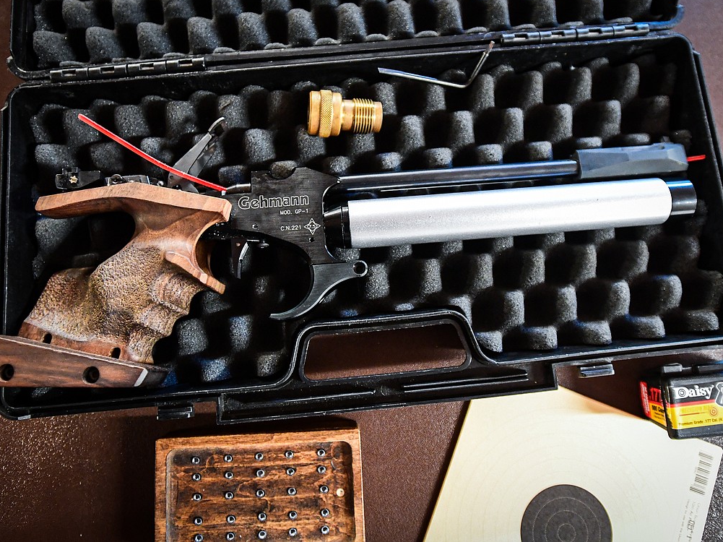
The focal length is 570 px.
**Question:** Camera distance of the wooden grip accessory piece at x=110, y=292?
[1] 0.297 meters
[2] 0.185 meters
[3] 0.115 meters
**Answer:** 1

**Question:** Kindly provide the distance between the gehmann air pistol at x=304, y=222 and the wooden grip accessory piece at x=110, y=292.
[1] 0.209 meters
[2] 0.109 meters
**Answer:** 2

**Question:** Along the viewing direction, how far away is the silver air cylinder?
[1] 0.331 meters
[2] 0.153 meters
**Answer:** 1

**Question:** does the red wire exceed 0.5 meters in distance from the camera
[1] No
[2] Yes
**Answer:** 1

**Question:** Range to the point at x=170, y=356?
[1] 0.194 meters
[2] 1.087 meters
[3] 0.612 meters
[4] 0.345 meters
**Answer:** 4

**Question:** Estimate how far from the lens the gehmann air pistol is.
[1] 0.624 meters
[2] 0.166 meters
[3] 0.321 meters
[4] 1.211 meters
**Answer:** 3

**Question:** What's the camera depth reading for the point at x=146, y=326?
[1] 0.572 meters
[2] 0.165 meters
[3] 0.307 meters
**Answer:** 3

